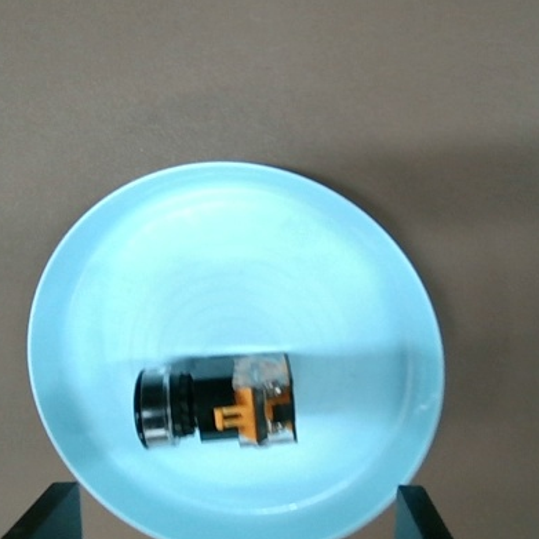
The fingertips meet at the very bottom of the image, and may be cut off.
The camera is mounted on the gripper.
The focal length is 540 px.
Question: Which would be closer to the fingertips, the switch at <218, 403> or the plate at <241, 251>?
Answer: The switch

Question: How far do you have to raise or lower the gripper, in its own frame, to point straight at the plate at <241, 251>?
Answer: Up by 3.2 inches

